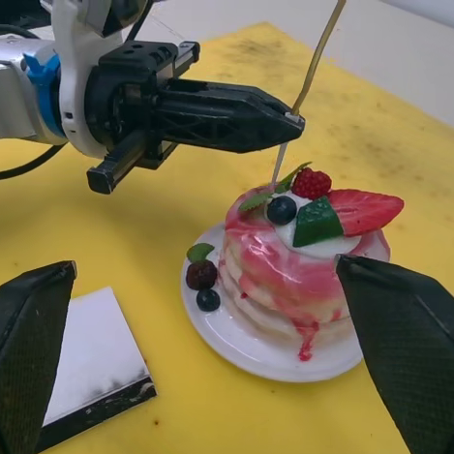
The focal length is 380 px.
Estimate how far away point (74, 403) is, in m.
0.193
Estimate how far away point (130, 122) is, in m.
0.203
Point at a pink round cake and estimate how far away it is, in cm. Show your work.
Position in the image: (287, 227)
Opposite edges: (273, 339), (327, 177)
Span in the image = sqrt((327 - 273)**2 + (339 - 177)**2) = 171 px
Physical span ~ 8.9 cm
Depth = focal length * physical span / span in the image = 380 * 8.9 / 171 = 19.8 cm
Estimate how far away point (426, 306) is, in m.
0.068
